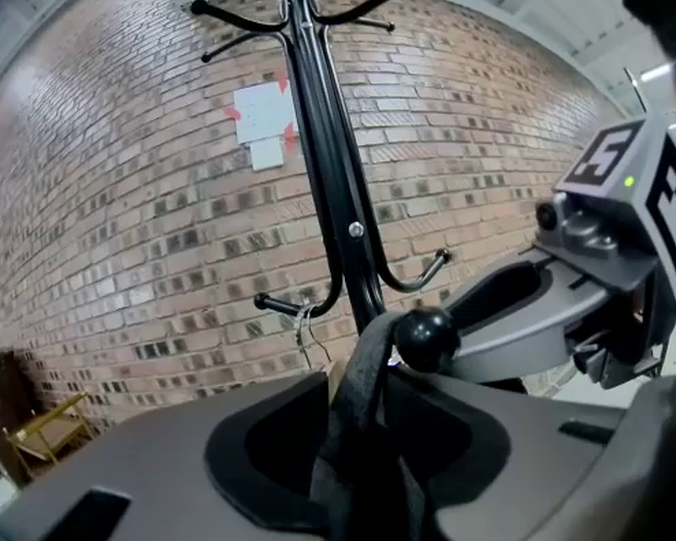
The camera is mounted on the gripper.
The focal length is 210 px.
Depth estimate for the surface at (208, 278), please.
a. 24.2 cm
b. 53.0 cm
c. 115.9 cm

b

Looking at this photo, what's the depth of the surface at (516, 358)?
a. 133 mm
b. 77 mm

b

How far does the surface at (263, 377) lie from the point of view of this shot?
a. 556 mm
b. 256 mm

a

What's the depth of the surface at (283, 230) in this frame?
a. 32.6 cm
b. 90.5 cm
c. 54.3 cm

c

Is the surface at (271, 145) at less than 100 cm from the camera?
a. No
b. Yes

b

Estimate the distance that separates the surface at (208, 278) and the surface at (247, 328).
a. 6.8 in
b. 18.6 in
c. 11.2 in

a

